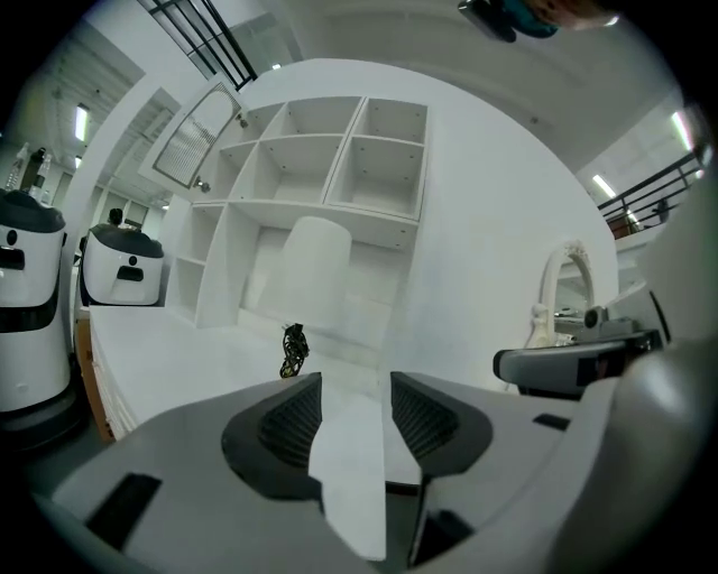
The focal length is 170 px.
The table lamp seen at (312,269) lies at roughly 24.8 centimetres from the camera.
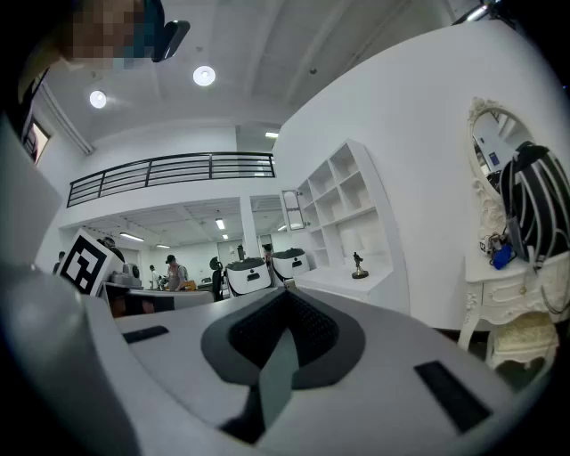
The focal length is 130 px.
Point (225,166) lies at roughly 297.5 centimetres from the camera.
